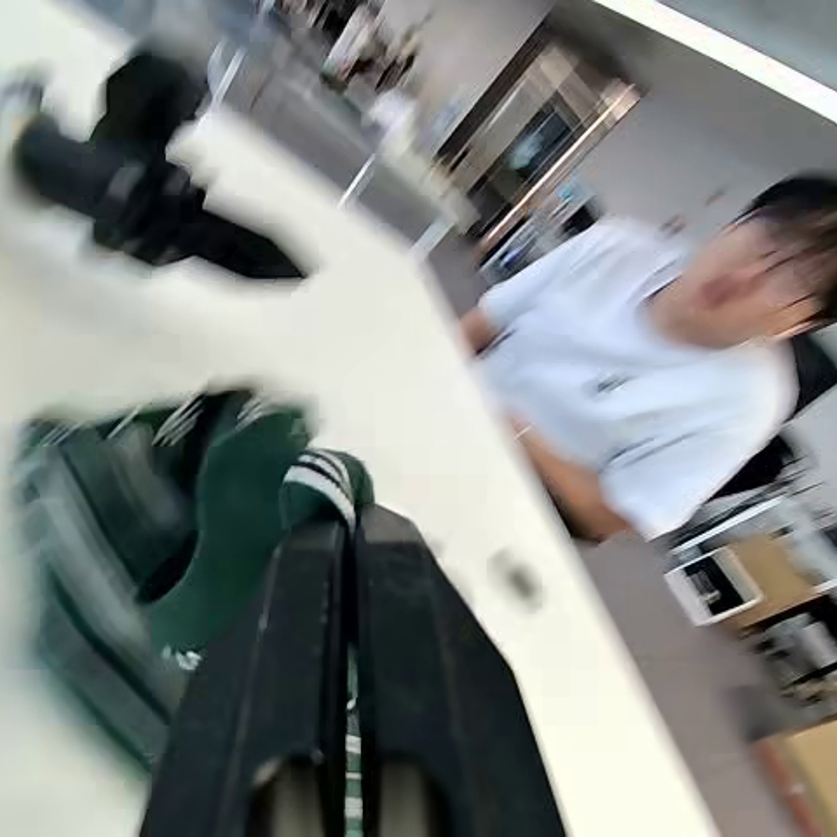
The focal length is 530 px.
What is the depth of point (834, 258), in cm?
72.1
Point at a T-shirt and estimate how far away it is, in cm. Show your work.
Location: (663, 417)
Edge pixels: (527, 268), (737, 468)
Apparent span = sqrt((737 - 527)^2 + (468 - 268)^2) = 290 px
Real span ≈ 48.6 cm
Distance = focal length * real span / apparent span = 530 * 48.6 / 290 = 88.8 cm
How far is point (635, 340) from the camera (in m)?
0.87
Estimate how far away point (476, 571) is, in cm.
45.6
